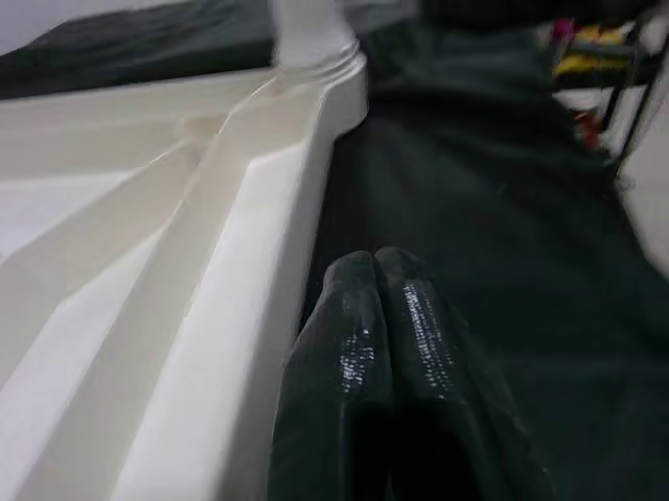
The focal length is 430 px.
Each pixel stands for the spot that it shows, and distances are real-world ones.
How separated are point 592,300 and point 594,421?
0.045 meters

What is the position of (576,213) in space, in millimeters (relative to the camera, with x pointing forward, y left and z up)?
(179, -100, 15)

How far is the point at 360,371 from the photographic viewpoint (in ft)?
0.187

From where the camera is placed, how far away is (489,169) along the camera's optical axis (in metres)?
0.210

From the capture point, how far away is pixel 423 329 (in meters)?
0.062

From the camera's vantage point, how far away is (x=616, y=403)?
0.119m

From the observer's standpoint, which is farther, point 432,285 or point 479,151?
point 479,151

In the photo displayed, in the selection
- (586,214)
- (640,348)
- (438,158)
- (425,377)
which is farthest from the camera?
(438,158)

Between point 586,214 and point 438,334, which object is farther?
point 586,214

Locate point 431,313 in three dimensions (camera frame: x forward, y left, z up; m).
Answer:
(0.064, -0.014, -0.010)

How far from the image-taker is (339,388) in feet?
0.183

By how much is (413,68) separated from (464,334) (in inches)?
10.88

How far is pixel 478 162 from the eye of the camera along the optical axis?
0.216 meters

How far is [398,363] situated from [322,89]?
0.221m

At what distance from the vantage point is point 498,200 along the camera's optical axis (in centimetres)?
19.3

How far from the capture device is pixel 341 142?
265 mm

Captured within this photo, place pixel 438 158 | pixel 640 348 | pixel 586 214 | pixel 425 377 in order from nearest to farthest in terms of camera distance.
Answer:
pixel 425 377, pixel 640 348, pixel 586 214, pixel 438 158

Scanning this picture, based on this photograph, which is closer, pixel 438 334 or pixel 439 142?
pixel 438 334

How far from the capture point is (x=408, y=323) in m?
0.063

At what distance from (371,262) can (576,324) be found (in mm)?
94

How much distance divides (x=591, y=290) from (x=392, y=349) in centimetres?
11.9

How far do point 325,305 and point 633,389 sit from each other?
0.105 metres

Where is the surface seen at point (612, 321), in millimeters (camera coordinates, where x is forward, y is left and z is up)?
(138, -89, -24)
